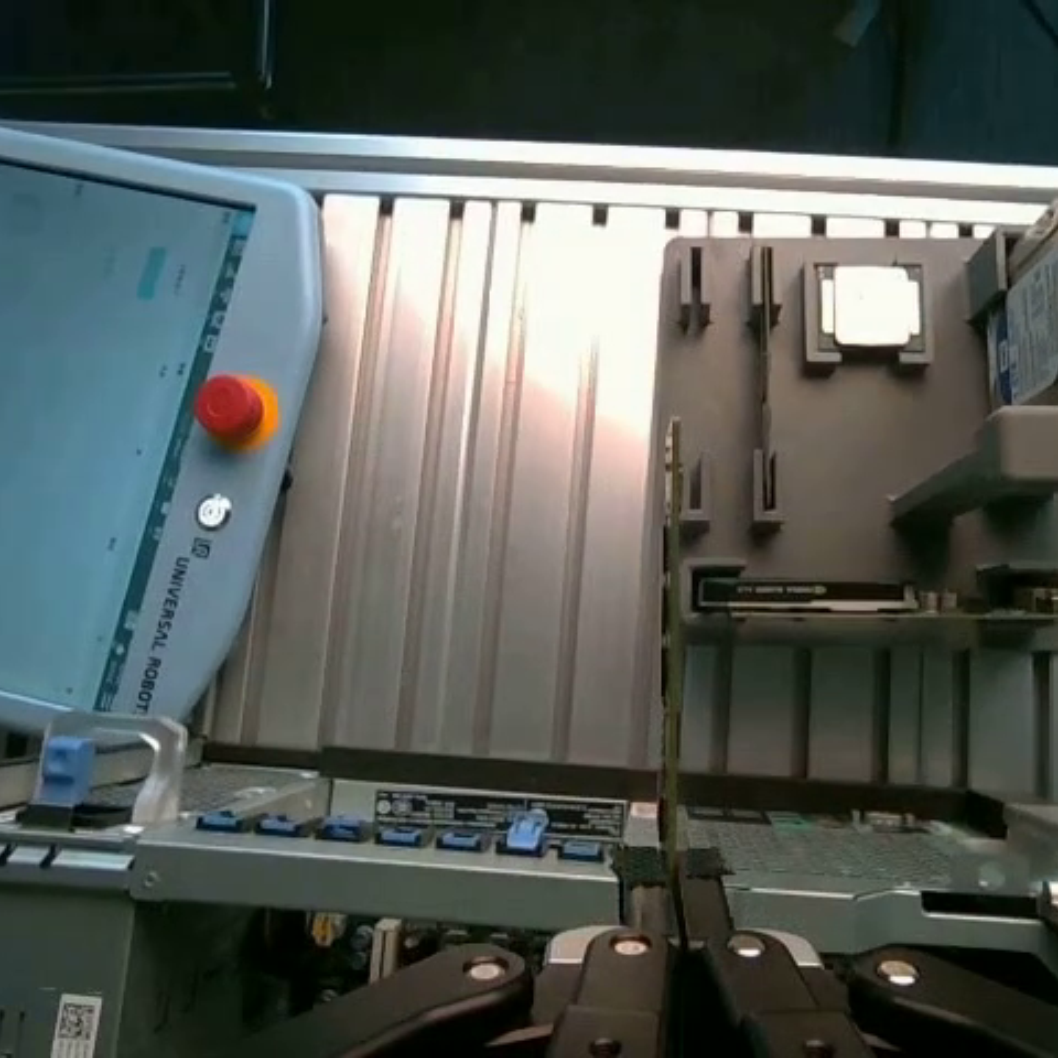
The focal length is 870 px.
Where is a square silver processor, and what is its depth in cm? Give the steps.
Location: (873, 307)
Edges: (821, 307), (920, 307)
Apparent size = 920 - 821 = 99 px
Physical size ~ 5.1 cm
Distance from the camera = focal length * physical size / apparent size = 870 * 5.1 / 99 = 44.8 cm
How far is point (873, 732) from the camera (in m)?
0.43
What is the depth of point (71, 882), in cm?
26.7
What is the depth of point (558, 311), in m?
0.47
